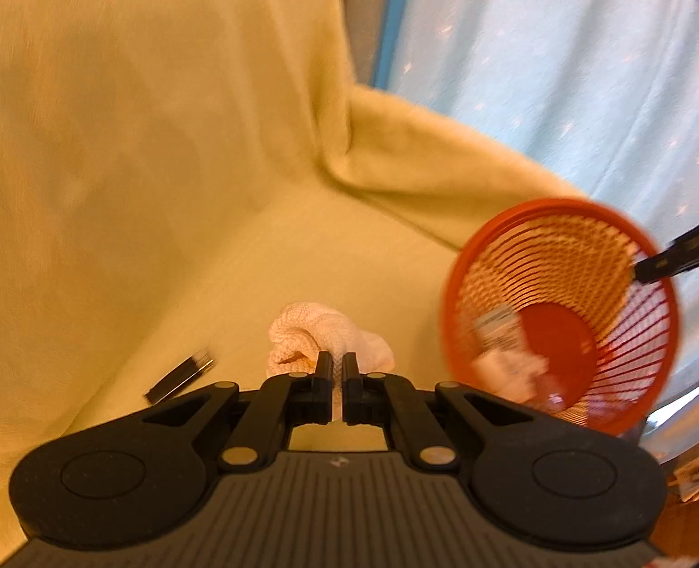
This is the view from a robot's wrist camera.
1. Am I right that pixel (348, 446) is closer to the camera than the crumpled white tissue at (329, 336), or not? Return JSON.
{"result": false}
2. Am I right that the yellow blanket at (166, 170) is closer to the camera than the basket at (560, 315), or not? Return JSON.
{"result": true}
3. Am I right that the dark flat packet at (180, 374) is closer to the camera than pixel (366, 404), or not? Return JSON.
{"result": false}
4. Am I right that pixel (254, 377) is closer to the camera than pixel (89, 193), or not? Return JSON.
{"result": false}
